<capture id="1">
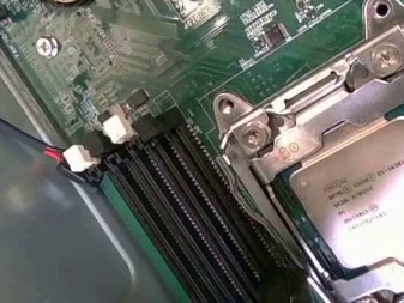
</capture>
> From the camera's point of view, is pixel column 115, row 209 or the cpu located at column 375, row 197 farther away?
pixel column 115, row 209
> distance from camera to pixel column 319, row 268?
6.2 in
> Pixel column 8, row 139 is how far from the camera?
6.7 in
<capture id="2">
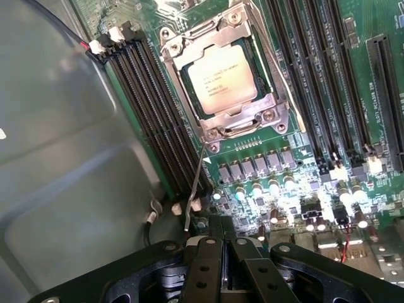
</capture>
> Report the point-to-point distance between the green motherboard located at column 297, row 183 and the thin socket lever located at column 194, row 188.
3.4 in
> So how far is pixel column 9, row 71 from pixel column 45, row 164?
2.2 in
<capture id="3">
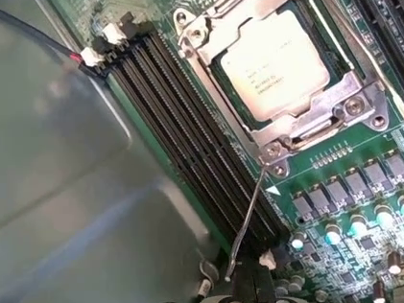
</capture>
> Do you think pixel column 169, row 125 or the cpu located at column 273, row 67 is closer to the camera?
the cpu located at column 273, row 67
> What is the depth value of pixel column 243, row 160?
8.4 in
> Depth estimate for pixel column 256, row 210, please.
8.6 in
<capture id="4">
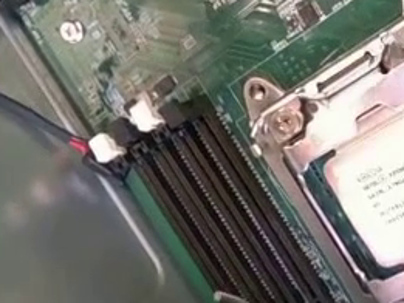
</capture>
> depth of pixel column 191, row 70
8.0 in
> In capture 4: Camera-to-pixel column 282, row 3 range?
7.2 in
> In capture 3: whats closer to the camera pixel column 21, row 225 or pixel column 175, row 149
pixel column 21, row 225
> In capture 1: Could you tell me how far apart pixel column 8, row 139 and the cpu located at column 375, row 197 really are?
4.9 in
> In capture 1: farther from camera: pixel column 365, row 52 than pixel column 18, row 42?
no
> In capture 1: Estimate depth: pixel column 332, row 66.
5.4 in
